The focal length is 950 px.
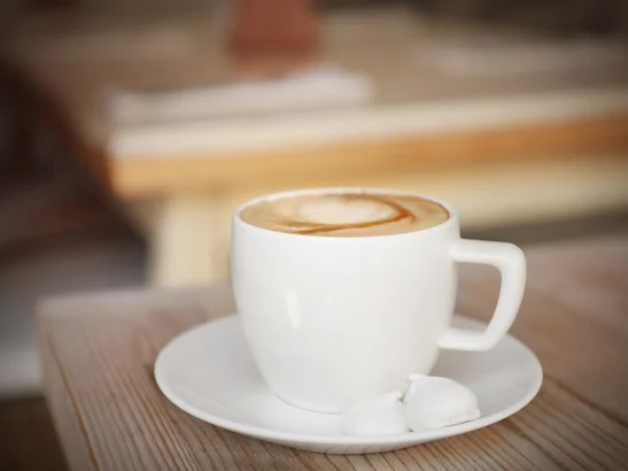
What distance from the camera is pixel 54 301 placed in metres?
0.66

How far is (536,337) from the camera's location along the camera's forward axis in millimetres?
583

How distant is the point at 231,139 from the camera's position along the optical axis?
110 centimetres

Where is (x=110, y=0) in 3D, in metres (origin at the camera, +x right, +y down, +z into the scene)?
(-0.89, -1.03, 4.14)

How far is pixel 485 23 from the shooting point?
280cm

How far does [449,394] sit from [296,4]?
1.65 meters

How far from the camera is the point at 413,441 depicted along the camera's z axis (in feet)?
1.32

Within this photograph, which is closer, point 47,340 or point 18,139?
point 47,340

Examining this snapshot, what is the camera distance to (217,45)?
7.24ft

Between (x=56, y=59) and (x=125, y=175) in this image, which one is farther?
(x=56, y=59)

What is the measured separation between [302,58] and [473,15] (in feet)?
5.03

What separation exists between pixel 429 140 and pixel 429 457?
2.52ft

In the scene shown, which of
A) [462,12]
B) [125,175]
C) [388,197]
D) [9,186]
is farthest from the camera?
[462,12]

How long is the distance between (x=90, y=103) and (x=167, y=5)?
3.03 m

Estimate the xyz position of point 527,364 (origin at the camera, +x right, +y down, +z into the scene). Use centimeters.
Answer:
(11, 7, 49)

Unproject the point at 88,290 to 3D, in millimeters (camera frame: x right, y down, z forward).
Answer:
(-286, 69, 1204)

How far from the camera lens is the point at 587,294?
66cm

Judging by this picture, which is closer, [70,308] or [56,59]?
[70,308]

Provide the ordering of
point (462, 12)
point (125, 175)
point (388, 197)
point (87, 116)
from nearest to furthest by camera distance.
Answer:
point (388, 197) < point (125, 175) < point (87, 116) < point (462, 12)

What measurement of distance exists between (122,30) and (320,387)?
226cm

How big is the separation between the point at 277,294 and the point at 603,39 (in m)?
1.63

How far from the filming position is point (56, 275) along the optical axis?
4.07 ft

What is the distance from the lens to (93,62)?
6.18ft
